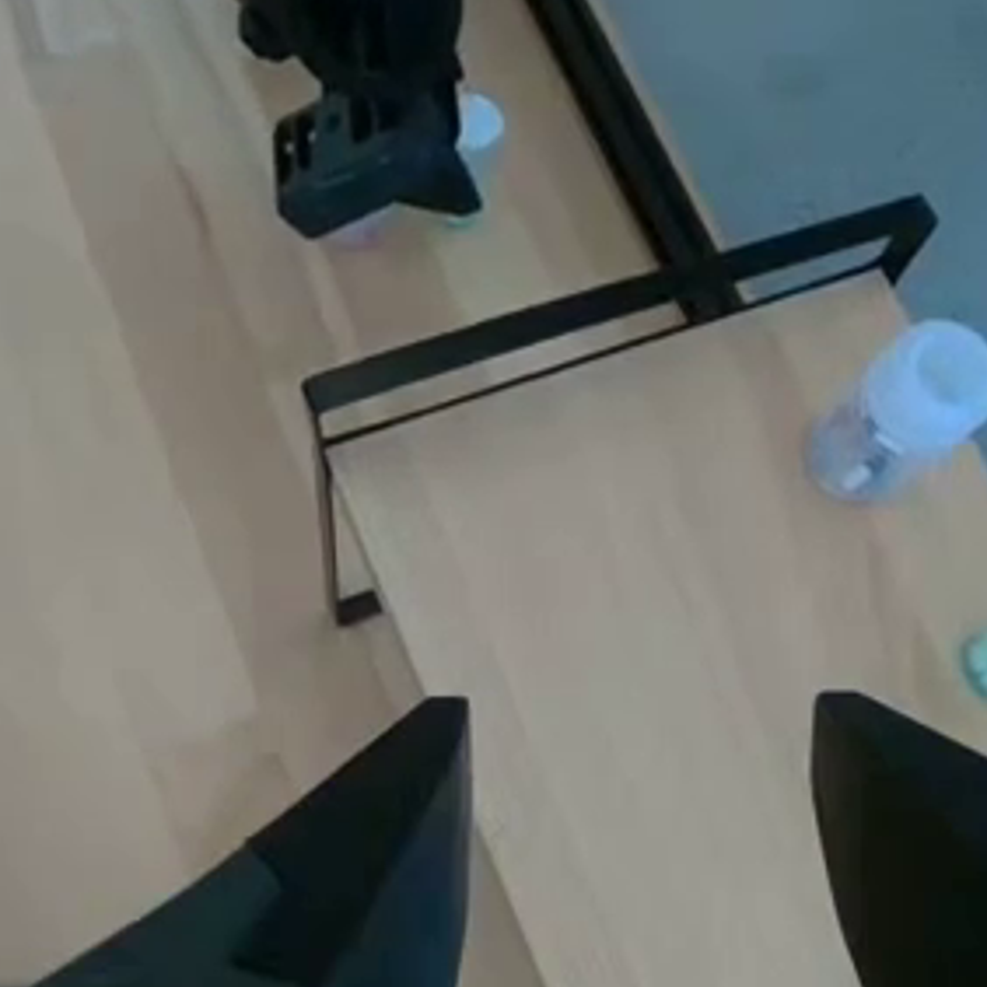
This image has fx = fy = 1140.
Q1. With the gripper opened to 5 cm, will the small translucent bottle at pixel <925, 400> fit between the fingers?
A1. yes

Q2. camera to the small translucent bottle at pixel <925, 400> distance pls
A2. approx. 29.9 cm

